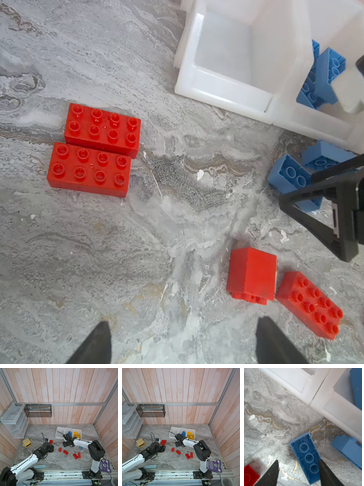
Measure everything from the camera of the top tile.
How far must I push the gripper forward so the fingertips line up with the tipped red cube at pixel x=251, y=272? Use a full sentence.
In the pointing direction, the distance still to close between the jaws and the tipped red cube at pixel x=251, y=272 is 3.9 in.
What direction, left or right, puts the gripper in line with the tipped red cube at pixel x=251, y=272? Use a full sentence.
The tipped red cube at pixel x=251, y=272 lies to the gripper's right.
